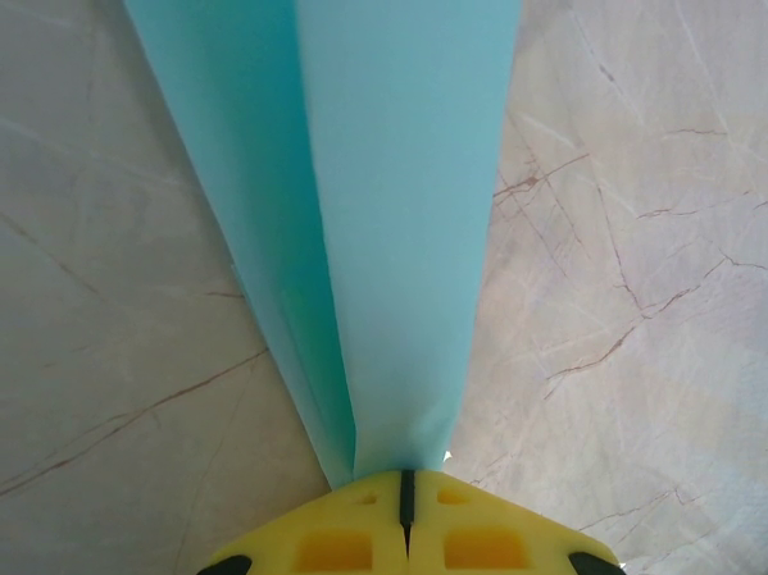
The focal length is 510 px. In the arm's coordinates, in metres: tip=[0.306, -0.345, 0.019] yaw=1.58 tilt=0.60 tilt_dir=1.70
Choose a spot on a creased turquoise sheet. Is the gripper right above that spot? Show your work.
Creased turquoise sheet: pixel (340, 121)
Where the gripper would land: (399, 491)
Gap right in the image ≈ -0.009 m
Gap up in the image ≈ 0.066 m
Image right, in the arm's axes = (cos(yaw), sin(yaw)) = (cos(1.58), sin(1.58)) = (-0.009, 1.000)
Image up, in the arm's axes = (-sin(yaw), cos(yaw)) = (-1.000, -0.009)
Move = gap right × image right + gap up × image up = -0.009 × (-0.009, 1.000) + 0.066 × (-1.000, -0.009) = (-0.066, -0.010) m
New position = tip + move = (0.306, -0.345) + (-0.066, -0.010) = (0.240, -0.355) m
Length of the move = √((-0.066)² + (-0.010)²) = 0.067 m
Lined up (within 0.02 m)? 0.067 ≥ 0.02, so no
